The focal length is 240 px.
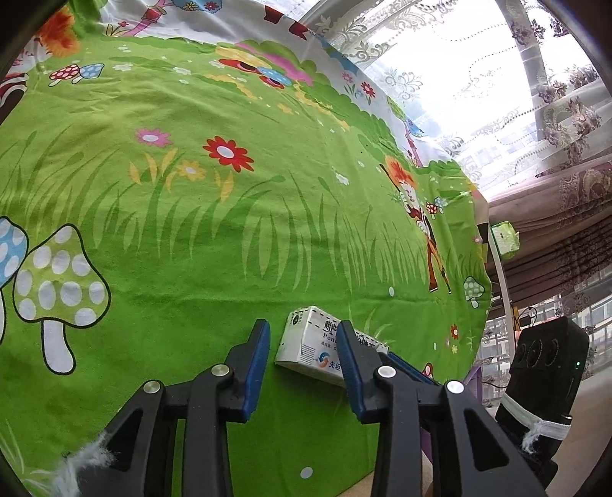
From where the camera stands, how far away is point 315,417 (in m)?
0.127

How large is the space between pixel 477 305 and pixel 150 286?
54.1 centimetres

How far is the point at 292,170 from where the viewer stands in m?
0.190

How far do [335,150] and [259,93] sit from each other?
0.369 ft

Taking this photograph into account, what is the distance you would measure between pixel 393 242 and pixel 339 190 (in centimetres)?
9.4

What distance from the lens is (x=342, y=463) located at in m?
0.124

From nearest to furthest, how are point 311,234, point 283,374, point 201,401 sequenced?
point 201,401, point 283,374, point 311,234

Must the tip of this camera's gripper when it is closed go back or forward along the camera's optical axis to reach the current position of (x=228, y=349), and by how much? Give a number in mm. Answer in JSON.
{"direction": "back", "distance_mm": 19}

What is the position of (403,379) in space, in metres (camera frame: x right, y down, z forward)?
(0.036, 0.041, 0.071)

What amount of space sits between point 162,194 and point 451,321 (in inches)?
16.16

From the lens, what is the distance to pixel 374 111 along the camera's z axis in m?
0.407

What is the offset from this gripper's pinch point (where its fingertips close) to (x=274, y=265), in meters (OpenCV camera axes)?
(-0.017, -0.034, 0.016)

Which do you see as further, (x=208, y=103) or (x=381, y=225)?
(x=381, y=225)

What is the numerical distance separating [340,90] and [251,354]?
0.464 meters

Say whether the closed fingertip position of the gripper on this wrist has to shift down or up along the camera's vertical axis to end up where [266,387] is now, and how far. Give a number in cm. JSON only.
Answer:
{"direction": "down", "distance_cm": 3.3}

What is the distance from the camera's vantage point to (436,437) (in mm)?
53

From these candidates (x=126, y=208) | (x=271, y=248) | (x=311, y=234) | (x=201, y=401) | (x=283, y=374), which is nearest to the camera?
(x=201, y=401)

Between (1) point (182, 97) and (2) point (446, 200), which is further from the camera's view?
(2) point (446, 200)

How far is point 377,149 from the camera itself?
1.181 feet

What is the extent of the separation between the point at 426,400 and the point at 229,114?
0.754 ft

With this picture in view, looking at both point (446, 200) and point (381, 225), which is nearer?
point (381, 225)

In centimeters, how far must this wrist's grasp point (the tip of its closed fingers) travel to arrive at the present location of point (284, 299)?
2.1

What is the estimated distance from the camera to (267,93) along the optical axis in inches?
8.55

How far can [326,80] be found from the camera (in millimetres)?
335

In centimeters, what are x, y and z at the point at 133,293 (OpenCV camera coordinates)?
(-7.8, 1.4, 8.9)

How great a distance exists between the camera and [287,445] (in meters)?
0.109

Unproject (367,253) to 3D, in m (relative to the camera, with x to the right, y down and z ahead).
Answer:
(0.062, -0.010, 0.218)
